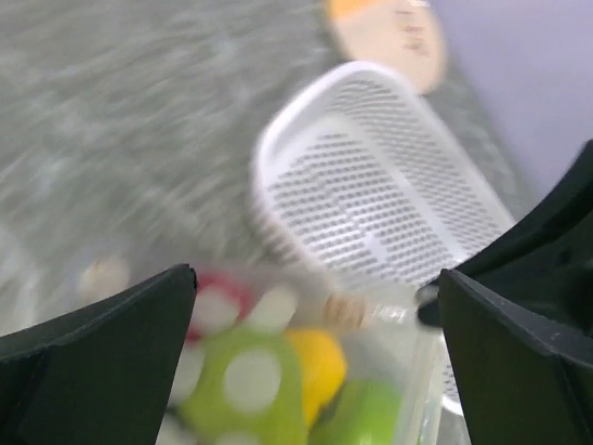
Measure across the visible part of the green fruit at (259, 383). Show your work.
Real size ≈ 5.4 cm
Opposite edges: (240, 434), (279, 335)
Apparent size = √((279 - 240)² + (434 - 335)²) = 106 px
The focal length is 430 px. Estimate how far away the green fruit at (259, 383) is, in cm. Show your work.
Depth = focal length · real size / apparent size = 430 · 5.4 / 106 = 21.9 cm
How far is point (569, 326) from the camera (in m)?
0.204
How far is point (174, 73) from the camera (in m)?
0.413
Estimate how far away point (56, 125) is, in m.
0.346
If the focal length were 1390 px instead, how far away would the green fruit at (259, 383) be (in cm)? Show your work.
Depth = focal length · real size / apparent size = 1390 · 5.4 / 106 = 70.8 cm
